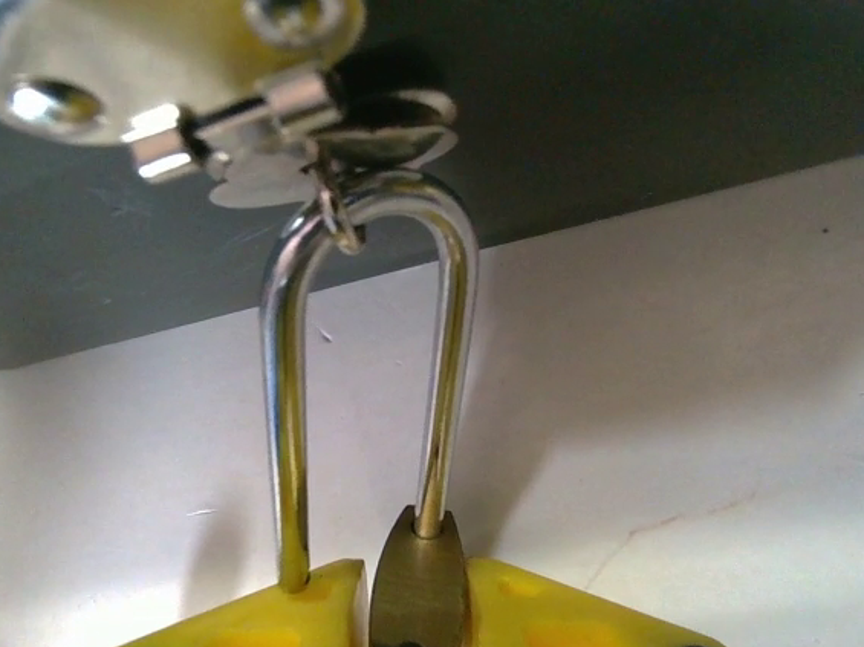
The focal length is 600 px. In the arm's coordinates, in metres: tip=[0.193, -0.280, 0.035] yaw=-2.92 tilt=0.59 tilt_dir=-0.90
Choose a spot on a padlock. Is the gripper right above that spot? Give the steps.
Padlock: at (419, 589)
Going straight down, the gripper lands at: (414, 586)
Error right in the picture: about 0.004 m
Error up in the picture: about 0.002 m
Picture right, in the arm's axes = (cos(yaw), sin(yaw)) = (cos(-2.92), sin(-2.92)) = (-0.976, -0.220)
Picture up, in the arm's axes = (-sin(yaw), cos(yaw)) = (0.220, -0.976)
Move = error right * picture right + error up * picture up = 0.004 * (-0.976, -0.220) + 0.002 * (0.220, -0.976) = (-0.003, -0.003) m
New position = tip + move = (0.193, -0.280) + (-0.003, -0.003) = (0.190, -0.283) m
Distance to move = sqrt((-0.003)^2 + (-0.003)^2) = 0.004 m
Lined up (within 0.02 m)? 0.004 < 0.02, so yes
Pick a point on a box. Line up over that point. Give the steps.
Box: at (647, 77)
Going straight down, the gripper lands at: (414, 586)
Error right in the picture: about 0.033 m
Error up in the picture: about 0.056 m
Picture right, in the arm's axes = (cos(yaw), sin(yaw)) = (cos(-2.92), sin(-2.92)) = (-0.976, -0.220)
Picture up, in the arm's axes = (-sin(yaw), cos(yaw)) = (0.220, -0.976)
Move = error right * picture right + error up * picture up = 0.033 * (-0.976, -0.220) + 0.056 * (0.220, -0.976) = (-0.020, -0.062) m
New position = tip + move = (0.193, -0.280) + (-0.020, -0.062) = (0.173, -0.342) m
Distance to move = sqrt((-0.020)^2 + (-0.062)^2) = 0.065 m
Lined up before moving (within 0.02 m)? 0.065 >= 0.02, so no
